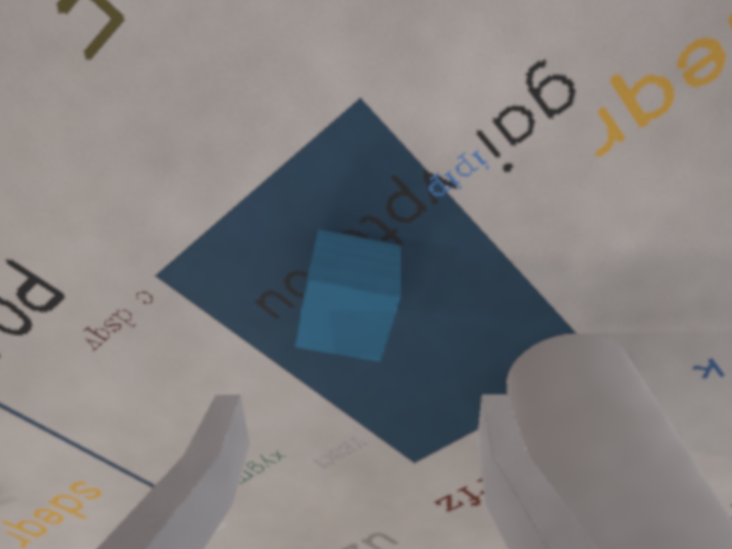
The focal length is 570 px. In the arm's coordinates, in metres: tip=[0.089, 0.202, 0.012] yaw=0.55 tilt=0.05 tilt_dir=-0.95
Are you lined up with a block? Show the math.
Block: pixel (350, 297)
Spot straight below the gripper: (369, 327)
Error right in the image ≈ -0.006 m
Error up in the image ≈ 0.012 m
Image right, in the arm's axes = (cos(yaw), sin(yaw)) = (cos(0.55), sin(0.55)) = (0.853, 0.523)
Image up, in the arm's axes = (-sin(yaw), cos(yaw)) = (-0.523, 0.853)
Move = error right × image right + error up × image up = -0.006 × (0.853, 0.523) + 0.012 × (-0.523, 0.853) = (-0.011, 0.007) m
Goal = tip + move = (0.089, 0.202) + (-0.011, 0.007) = (0.078, 0.209) m
Distance to move = √((-0.011)² + 0.007²) = 0.013 m
Lined up (within 0.02 m)? 0.013 < 0.02, so yes
